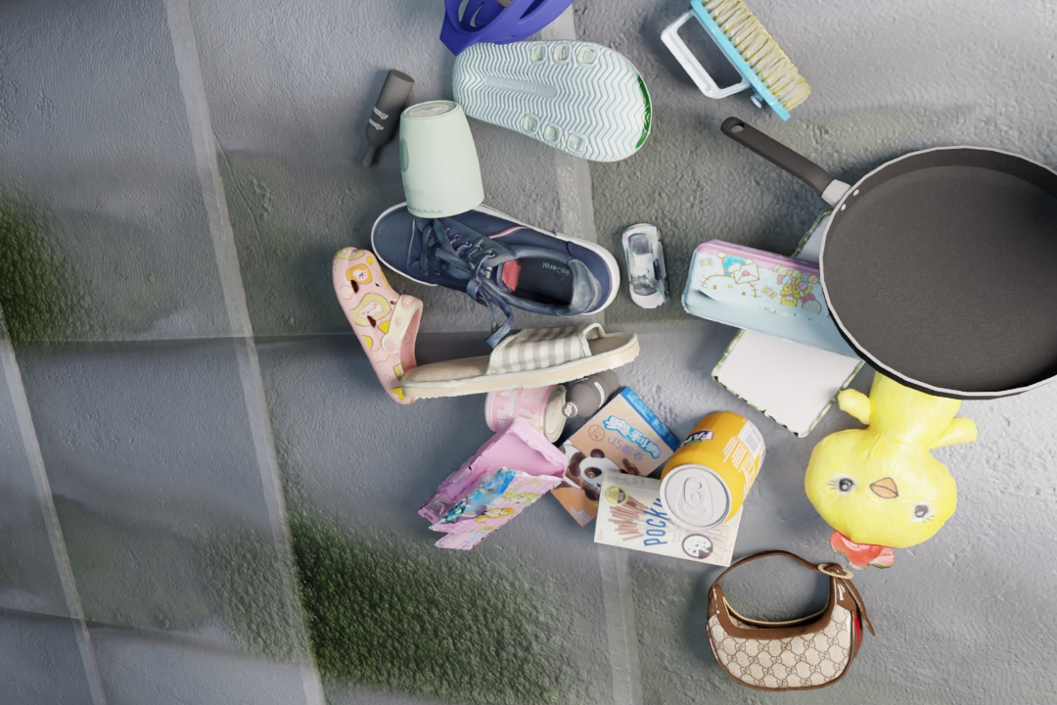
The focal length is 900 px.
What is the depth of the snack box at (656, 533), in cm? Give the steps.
Endpoints: (598, 506), (737, 531)
Real size ≈ 15.3 cm
Size in the image = sqrt((737 - 598)^2 + (531 - 506)^2) = 141 px
Depth = focal length * real size / size in the image = 900 * 15.3 / 141 = 97.7 cm
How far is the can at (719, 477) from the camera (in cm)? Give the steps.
Endpoints: (739, 414), (682, 526)
Real size ≈ 12.4 cm
Size in the image = sqrt((739 - 682)^2 + (526 - 414)^2) = 126 px
Depth = focal length * real size / size in the image = 900 * 12.4 / 126 = 88.6 cm
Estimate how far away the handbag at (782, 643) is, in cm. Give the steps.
Endpoints: (706, 630), (874, 630)
Real size ≈ 17.7 cm
Size in the image = 874 - 706 = 168 px
Depth = focal length * real size / size in the image = 900 * 17.7 / 168 = 94.8 cm
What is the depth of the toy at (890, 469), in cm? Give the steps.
Endpoints: (915, 389), (853, 567)
Real size ≈ 17.7 cm
Size in the image = sqrt((915 - 853)^2 + (567 - 389)^2) = 188 px
Depth = focal length * real size / size in the image = 900 * 17.7 / 188 = 84.7 cm
